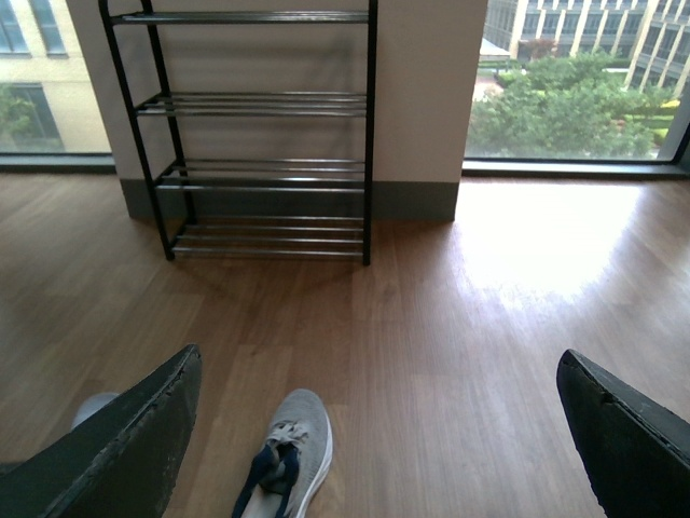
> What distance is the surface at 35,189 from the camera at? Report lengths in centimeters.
Along the camera's viewing axis, the surface at 35,189 is 139.5 centimeters out.
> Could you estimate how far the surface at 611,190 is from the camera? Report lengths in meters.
In this image, the depth of the surface at 611,190 is roughly 1.385 meters.
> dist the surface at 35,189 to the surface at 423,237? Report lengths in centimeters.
The segment joining the surface at 35,189 and the surface at 423,237 has a length of 126.3 centimeters.
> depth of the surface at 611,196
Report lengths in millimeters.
The range from the camera to the surface at 611,196 is 1348 millimeters.
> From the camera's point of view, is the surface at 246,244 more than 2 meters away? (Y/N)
N.
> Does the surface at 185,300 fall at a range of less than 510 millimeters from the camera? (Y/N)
N.
